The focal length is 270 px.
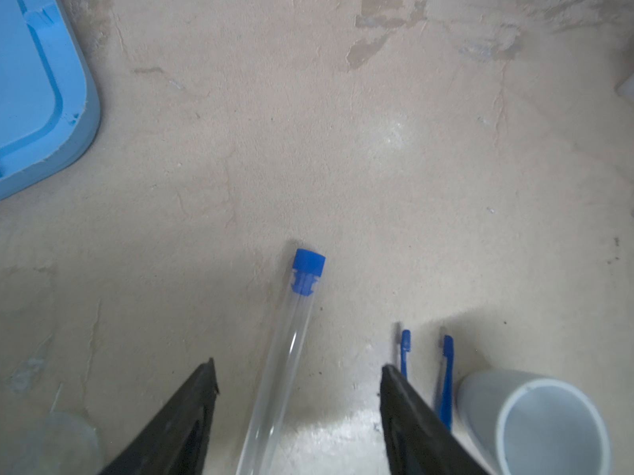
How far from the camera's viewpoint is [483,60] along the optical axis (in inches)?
7.03

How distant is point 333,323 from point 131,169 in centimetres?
13.6

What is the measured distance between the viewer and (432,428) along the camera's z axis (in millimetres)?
68

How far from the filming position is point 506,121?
0.570ft

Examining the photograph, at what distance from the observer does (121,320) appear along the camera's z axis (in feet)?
0.424

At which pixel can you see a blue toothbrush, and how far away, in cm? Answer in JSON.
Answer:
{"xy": [445, 382], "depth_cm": 14.0}

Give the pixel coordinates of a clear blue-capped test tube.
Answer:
(285, 349)

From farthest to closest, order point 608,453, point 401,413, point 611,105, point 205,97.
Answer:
point 611,105
point 205,97
point 608,453
point 401,413

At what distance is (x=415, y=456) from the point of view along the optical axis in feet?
0.238

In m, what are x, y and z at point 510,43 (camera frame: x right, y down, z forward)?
(0.127, -0.120, 0.183)

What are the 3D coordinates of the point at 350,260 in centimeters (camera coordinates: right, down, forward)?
(1.7, 1.1, 14.9)

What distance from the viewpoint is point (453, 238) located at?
0.518ft

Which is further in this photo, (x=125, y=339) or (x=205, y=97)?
(x=205, y=97)

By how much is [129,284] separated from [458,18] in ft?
0.834

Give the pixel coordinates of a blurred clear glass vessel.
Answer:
(54,444)

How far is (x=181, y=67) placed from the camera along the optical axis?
0.152 meters

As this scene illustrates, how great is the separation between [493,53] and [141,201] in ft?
0.772

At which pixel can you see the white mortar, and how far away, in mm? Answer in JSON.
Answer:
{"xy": [541, 428], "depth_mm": 130}

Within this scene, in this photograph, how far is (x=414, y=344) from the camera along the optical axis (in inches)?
5.76

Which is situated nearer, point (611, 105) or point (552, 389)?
point (552, 389)

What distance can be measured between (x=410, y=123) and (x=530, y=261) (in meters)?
0.101
